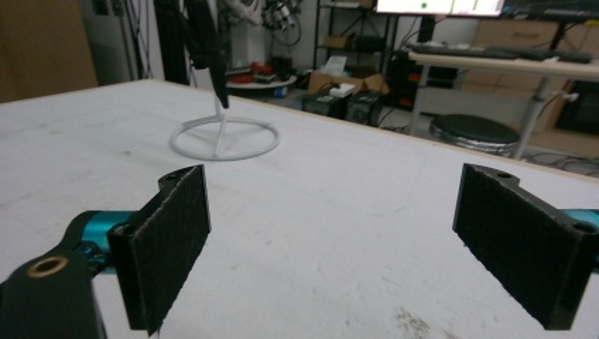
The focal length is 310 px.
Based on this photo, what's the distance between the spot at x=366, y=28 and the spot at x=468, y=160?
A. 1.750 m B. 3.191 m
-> B.
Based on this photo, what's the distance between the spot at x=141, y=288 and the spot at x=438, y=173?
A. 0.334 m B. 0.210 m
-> A.
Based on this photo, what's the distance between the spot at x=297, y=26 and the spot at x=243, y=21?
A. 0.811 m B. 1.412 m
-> A.
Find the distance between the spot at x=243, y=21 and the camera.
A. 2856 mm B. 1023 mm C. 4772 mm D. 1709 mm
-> A.
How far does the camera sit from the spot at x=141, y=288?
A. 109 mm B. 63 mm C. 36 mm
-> B.
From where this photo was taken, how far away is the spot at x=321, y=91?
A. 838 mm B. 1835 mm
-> B.
